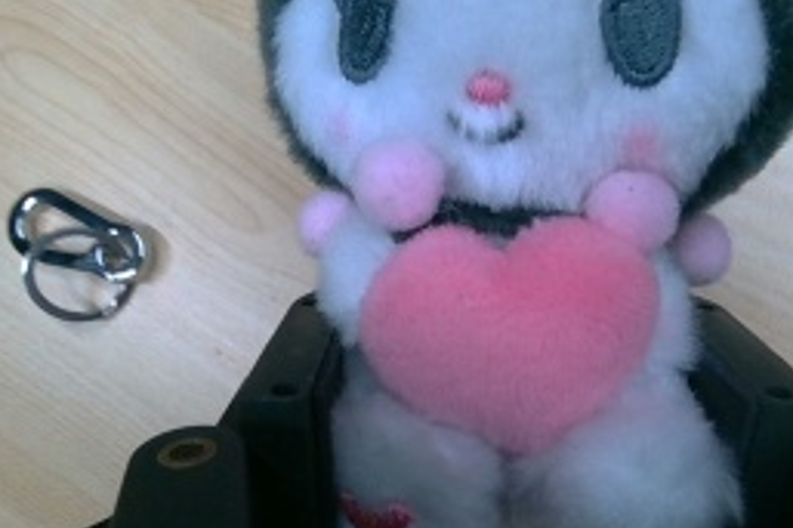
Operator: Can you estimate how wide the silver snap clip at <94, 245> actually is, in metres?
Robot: About 0.043 m, judging by the image.
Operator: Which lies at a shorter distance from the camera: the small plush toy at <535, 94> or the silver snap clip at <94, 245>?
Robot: That's the small plush toy.
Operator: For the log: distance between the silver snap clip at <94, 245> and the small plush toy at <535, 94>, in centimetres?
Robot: The distance is about 17.5 cm.
